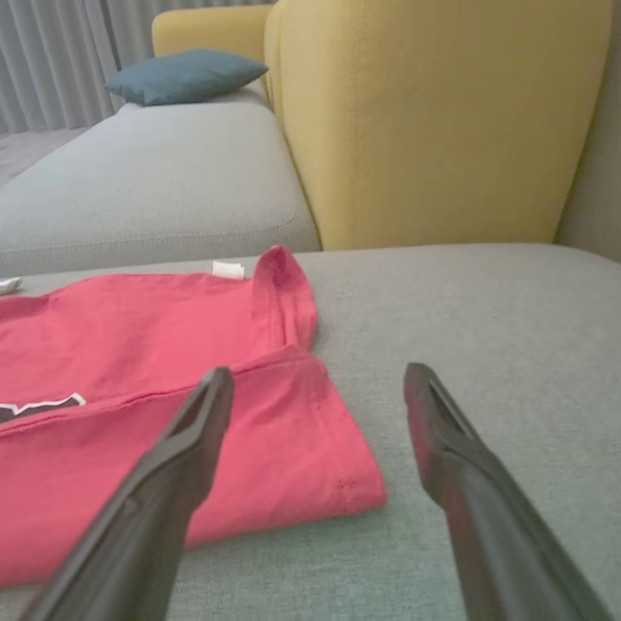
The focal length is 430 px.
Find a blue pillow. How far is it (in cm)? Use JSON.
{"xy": [191, 76], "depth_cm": 143.6}
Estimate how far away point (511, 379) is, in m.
0.252
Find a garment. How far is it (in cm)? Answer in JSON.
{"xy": [18, 393], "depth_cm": 23.9}
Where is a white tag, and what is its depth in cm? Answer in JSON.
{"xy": [228, 270], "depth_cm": 35.0}
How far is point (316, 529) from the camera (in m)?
0.180
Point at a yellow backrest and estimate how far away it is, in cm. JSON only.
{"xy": [435, 91], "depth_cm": 43.8}
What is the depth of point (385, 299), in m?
0.328
